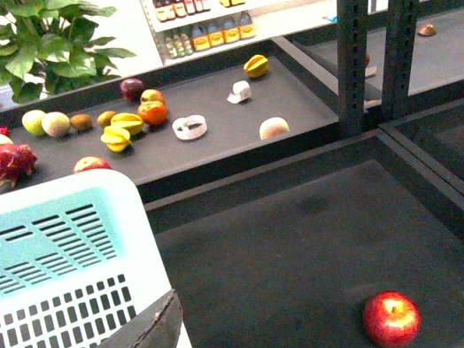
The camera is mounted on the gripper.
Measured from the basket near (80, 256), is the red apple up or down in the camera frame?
Down
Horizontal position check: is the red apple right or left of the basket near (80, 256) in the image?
Right
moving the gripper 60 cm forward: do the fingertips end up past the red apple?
Yes
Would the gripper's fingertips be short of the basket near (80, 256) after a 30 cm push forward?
No
